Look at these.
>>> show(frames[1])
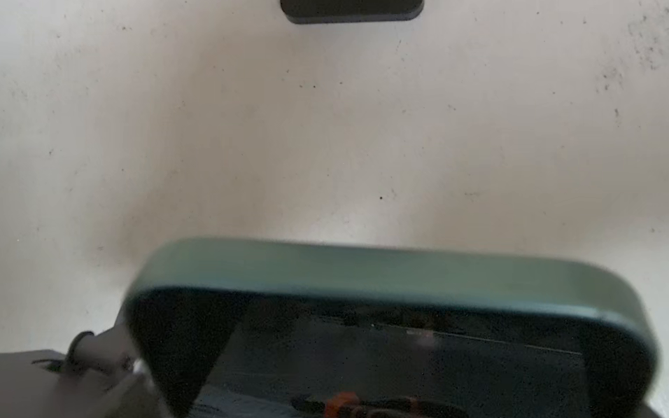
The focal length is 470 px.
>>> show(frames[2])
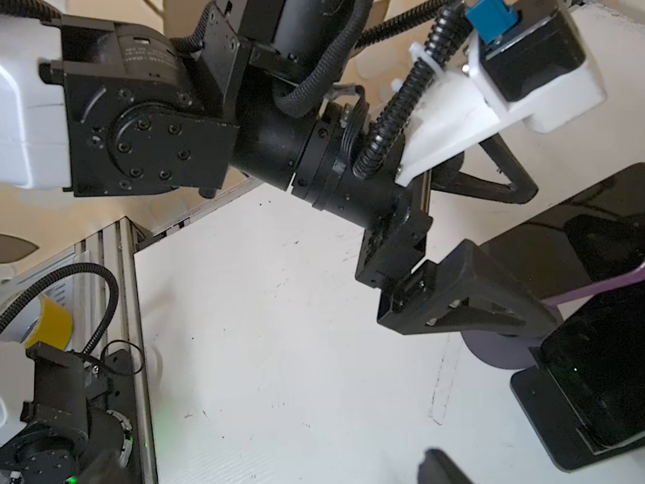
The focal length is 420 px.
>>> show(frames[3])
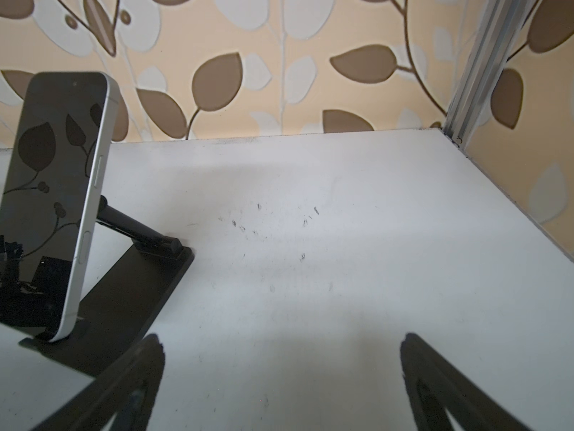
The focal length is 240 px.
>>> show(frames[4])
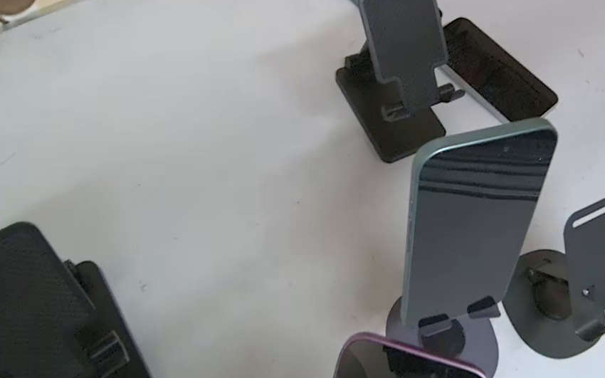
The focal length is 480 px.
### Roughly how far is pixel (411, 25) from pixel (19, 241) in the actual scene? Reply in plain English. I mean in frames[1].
Roughly 224 mm in a straight line.

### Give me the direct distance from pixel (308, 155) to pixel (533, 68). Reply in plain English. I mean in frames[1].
Roughly 114 mm in a straight line.

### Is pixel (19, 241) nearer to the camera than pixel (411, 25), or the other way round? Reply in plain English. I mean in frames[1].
Pixel (411, 25) is in front.

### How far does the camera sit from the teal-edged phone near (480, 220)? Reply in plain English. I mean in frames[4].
I'd say 233 mm.

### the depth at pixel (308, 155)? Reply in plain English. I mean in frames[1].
Maybe 230 mm.

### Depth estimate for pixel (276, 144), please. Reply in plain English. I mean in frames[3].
Maybe 421 mm.

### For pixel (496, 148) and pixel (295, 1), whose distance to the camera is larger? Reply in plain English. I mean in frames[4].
That's pixel (295, 1).

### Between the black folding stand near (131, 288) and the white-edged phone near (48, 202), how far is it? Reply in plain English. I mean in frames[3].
Just about 103 mm.

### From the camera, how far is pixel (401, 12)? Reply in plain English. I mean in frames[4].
373 mm.

